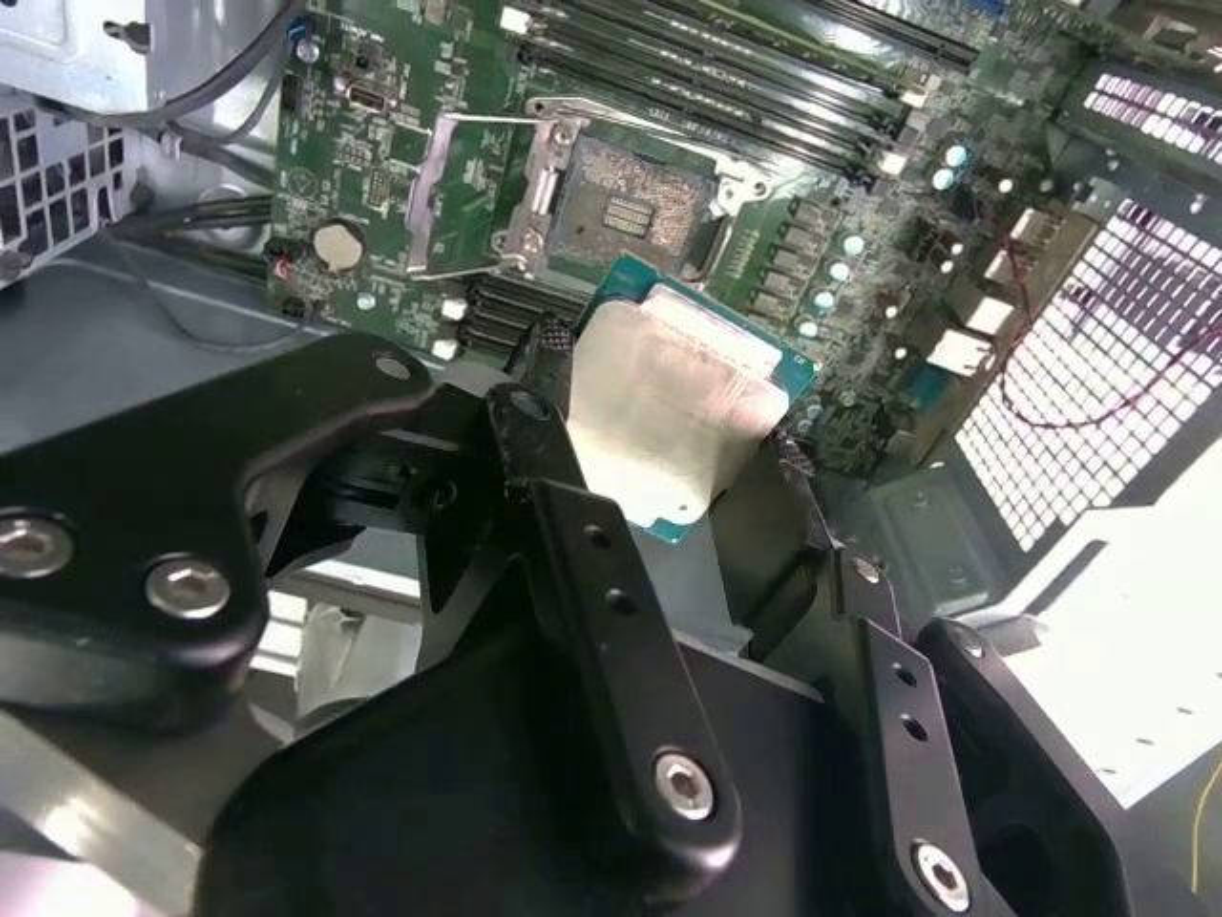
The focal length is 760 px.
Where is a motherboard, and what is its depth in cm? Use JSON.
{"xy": [816, 161], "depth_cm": 29.8}
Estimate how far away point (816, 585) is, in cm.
11.6
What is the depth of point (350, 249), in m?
0.320
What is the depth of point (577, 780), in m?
0.064
